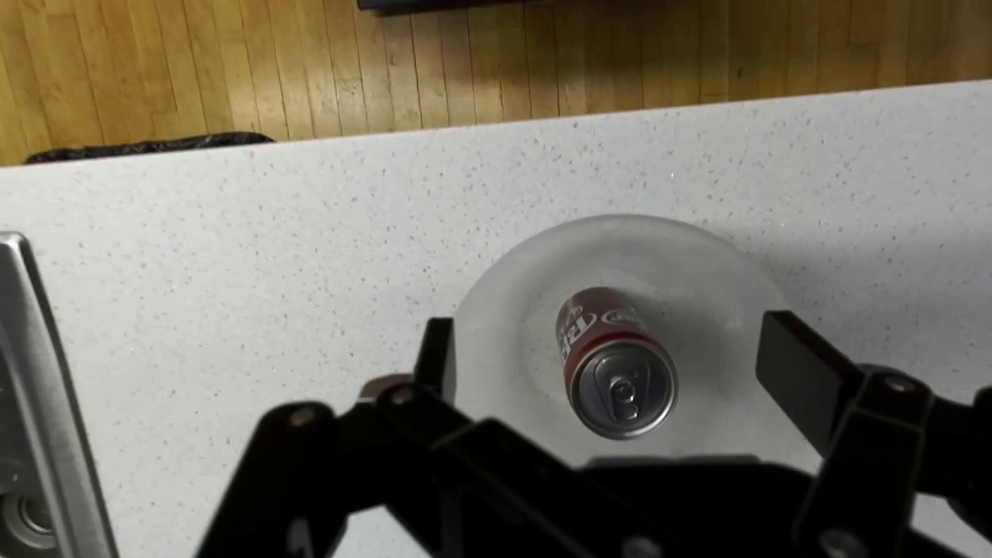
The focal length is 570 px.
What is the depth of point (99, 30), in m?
1.170
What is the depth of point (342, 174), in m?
0.371
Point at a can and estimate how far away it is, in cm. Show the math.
Pixel: (621, 382)
Edge pixels: (567, 393), (650, 335)
Apparent size = √((650 − 567)² + (393 − 335)²) = 101 px
Actual size ≈ 4.7 cm
Distance = focal length × actual size / apparent size = 570 × 4.7 / 101 = 26.5 cm
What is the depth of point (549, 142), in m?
0.361
